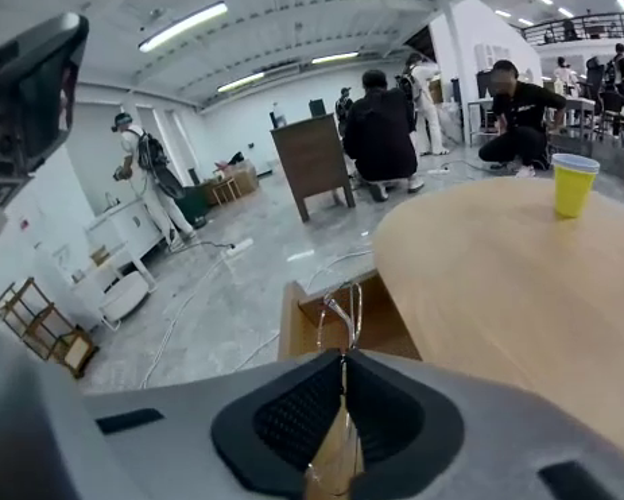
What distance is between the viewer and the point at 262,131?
5.06 m

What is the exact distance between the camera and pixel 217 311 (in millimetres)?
1024

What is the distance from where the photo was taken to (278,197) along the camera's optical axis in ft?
9.33

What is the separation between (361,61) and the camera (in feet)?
13.09

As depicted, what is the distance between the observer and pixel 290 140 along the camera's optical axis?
1367mm

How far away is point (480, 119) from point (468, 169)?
207.3cm

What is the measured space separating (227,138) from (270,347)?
6071 mm

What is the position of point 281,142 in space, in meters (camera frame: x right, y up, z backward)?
(-0.239, 0.777, -1.366)

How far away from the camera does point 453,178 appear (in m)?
1.57

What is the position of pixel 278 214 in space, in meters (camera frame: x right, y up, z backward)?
(-0.356, 0.366, -2.103)

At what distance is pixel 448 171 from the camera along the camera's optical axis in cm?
174.0

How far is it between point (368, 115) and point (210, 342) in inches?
63.31

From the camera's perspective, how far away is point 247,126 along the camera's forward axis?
499.8 centimetres

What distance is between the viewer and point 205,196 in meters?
3.96

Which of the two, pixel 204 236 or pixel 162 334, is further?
pixel 204 236

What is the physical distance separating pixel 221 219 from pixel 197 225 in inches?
16.11

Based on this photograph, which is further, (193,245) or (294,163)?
(193,245)

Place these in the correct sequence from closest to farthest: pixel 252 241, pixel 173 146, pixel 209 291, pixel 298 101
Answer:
1. pixel 209 291
2. pixel 252 241
3. pixel 173 146
4. pixel 298 101

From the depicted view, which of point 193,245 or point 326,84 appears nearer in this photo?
point 193,245

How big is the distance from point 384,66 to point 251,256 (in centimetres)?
629.9

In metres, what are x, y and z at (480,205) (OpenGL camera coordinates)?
(0.280, 0.076, -0.263)

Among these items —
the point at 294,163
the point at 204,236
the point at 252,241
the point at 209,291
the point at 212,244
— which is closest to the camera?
the point at 209,291

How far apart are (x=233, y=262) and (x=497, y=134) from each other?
12.814 feet
